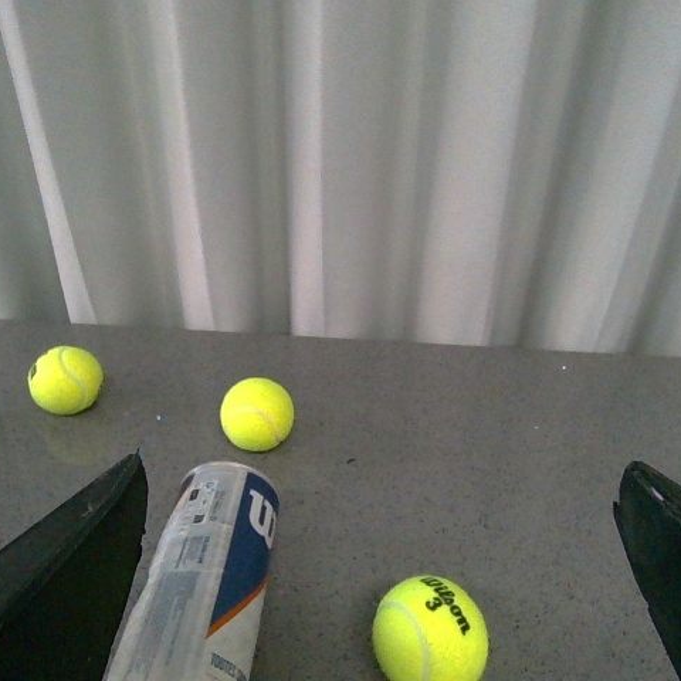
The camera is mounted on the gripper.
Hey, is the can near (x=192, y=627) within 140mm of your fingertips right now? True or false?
false

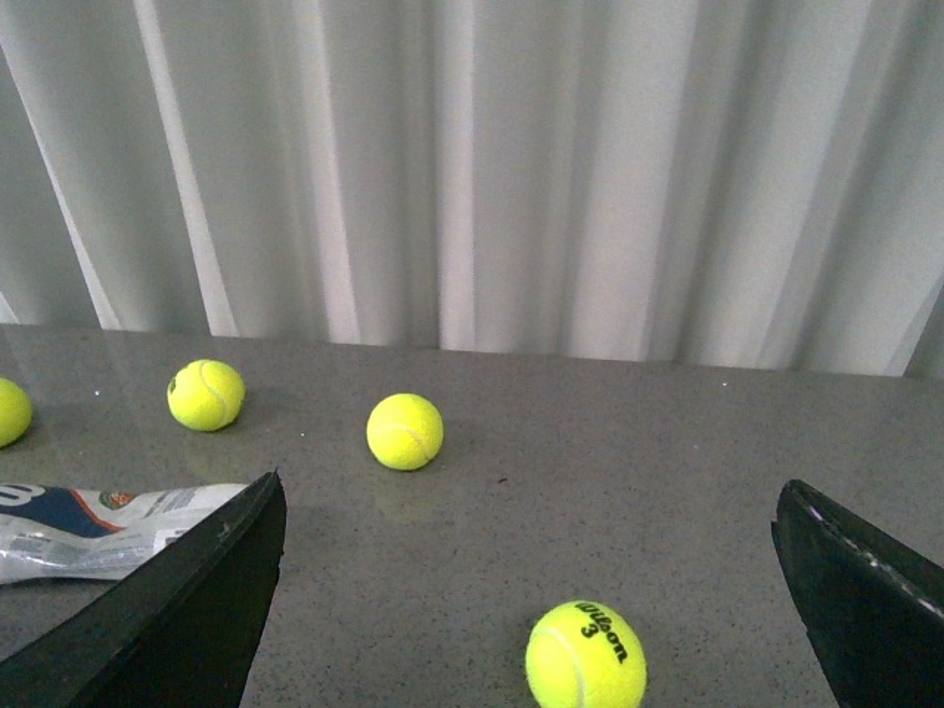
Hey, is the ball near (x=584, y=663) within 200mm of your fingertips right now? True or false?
false

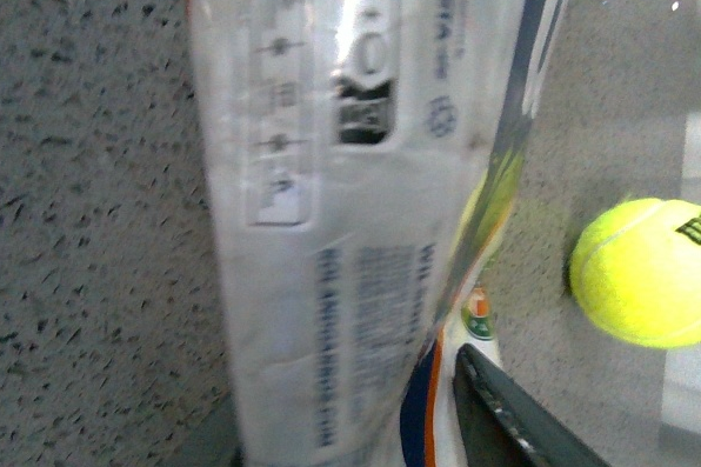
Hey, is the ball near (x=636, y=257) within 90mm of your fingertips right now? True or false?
false

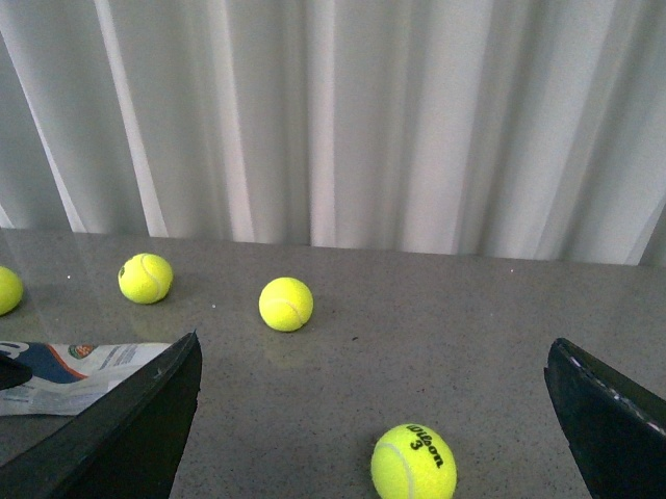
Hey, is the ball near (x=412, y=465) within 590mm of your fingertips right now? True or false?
true

